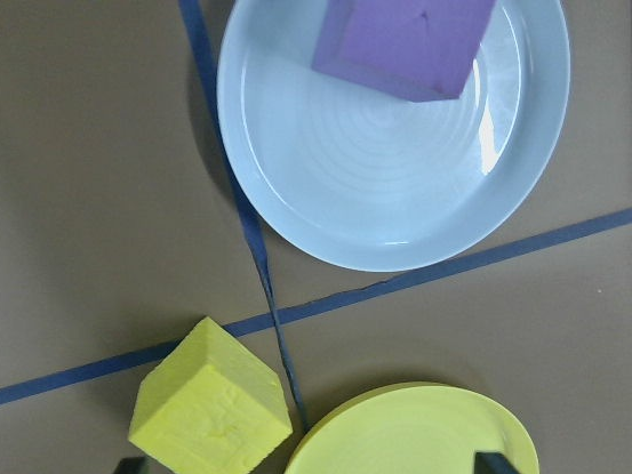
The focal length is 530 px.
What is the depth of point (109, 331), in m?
0.320
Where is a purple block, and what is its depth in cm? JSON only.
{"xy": [409, 50], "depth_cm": 23.0}
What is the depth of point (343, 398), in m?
0.351
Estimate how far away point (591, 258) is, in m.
0.339
